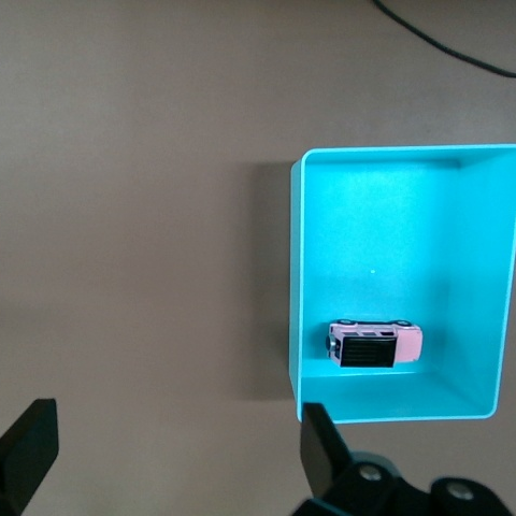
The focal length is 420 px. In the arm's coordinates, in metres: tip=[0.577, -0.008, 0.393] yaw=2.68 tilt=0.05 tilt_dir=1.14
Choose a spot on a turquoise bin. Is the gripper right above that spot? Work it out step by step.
Turquoise bin: pixel (299, 278)
Where the gripper would land: (198, 254)
Gap right in the image ≈ 0.115 m
Gap up in the image ≈ -0.016 m
Image right, in the arm's axes = (cos(yaw), sin(yaw)) = (cos(2.68), sin(2.68)) = (-0.895, 0.445)
Image up, in the arm's axes = (-sin(yaw), cos(yaw)) = (-0.445, -0.895)
Move = gap right × image right + gap up × image up = 0.115 × (-0.895, 0.445) + (-0.016) × (-0.445, -0.895) = (-0.096, 0.065) m
Target = tip + move = (0.577, -0.008) + (-0.096, 0.065) = (0.481, 0.057) m
Length of the move = √((-0.096)² + 0.065²) = 0.116 m
Lined up (within 0.02 m)? 0.116 ≥ 0.02, so no
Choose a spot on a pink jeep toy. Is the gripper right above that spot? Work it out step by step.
Pink jeep toy: pixel (375, 344)
Where the gripper would land: (198, 254)
Gap right in the image ≈ 0.223 m
Gap up in the image ≈ -0.111 m
Image right, in the arm's axes = (cos(yaw), sin(yaw)) = (cos(2.68), sin(2.68)) = (-0.895, 0.445)
Image up, in the arm's axes = (-sin(yaw), cos(yaw)) = (-0.445, -0.895)
Move = gap right × image right + gap up × image up = 0.223 × (-0.895, 0.445) + (-0.111) × (-0.445, -0.895) = (-0.150, 0.199) m
Target = tip + move = (0.577, -0.008) + (-0.150, 0.199) = (0.427, 0.191) m
Length of the move = √((-0.150)² + 0.199²) = 0.249 m
Lined up (within 0.02 m)? 0.249 ≥ 0.02, so no
